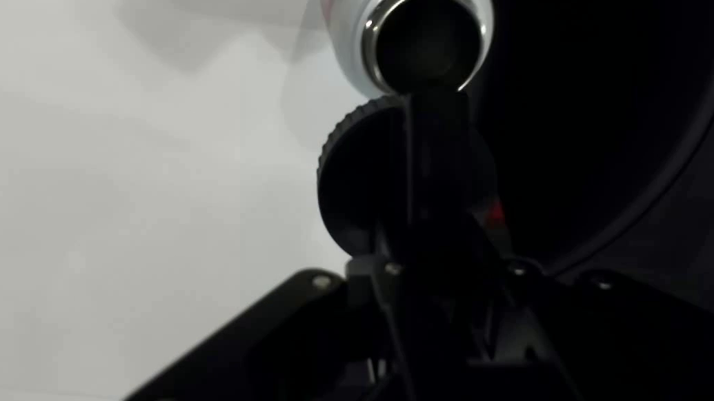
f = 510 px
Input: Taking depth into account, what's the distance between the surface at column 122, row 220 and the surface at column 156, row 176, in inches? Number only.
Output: 2.8
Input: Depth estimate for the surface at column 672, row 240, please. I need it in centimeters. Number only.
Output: 190.7
